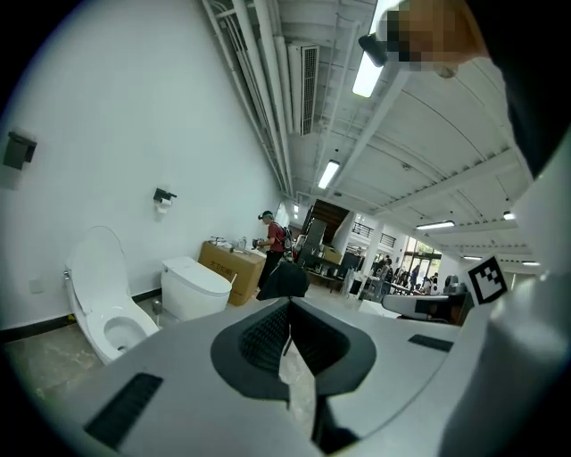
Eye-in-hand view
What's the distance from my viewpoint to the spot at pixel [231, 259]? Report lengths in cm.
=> ~166 cm
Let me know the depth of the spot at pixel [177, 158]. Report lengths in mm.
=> ~913 mm
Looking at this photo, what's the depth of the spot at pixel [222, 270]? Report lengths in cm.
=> ~166 cm
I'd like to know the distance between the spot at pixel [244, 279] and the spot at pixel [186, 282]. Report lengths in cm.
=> ~79 cm
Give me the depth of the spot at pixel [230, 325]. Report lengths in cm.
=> ~6 cm
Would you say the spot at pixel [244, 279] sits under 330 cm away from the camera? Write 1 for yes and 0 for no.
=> 1
